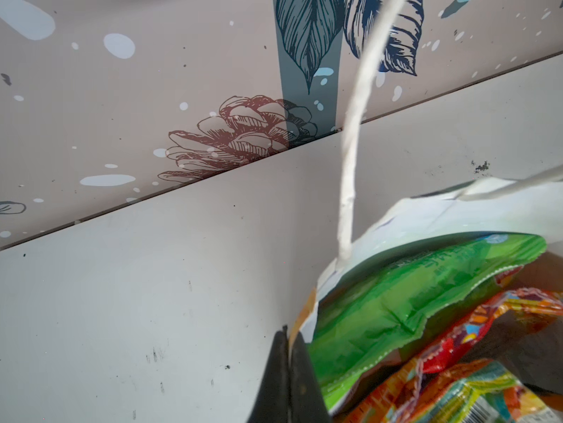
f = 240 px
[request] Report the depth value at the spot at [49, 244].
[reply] Looks like 382 millimetres.
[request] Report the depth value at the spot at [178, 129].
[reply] Looks like 323 millimetres.
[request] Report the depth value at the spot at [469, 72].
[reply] Looks like 414 millimetres.
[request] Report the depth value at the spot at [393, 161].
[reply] Looks like 382 millimetres.
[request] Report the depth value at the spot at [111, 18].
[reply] Looks like 203 millimetres.
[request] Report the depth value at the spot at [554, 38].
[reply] Looks like 407 millimetres.
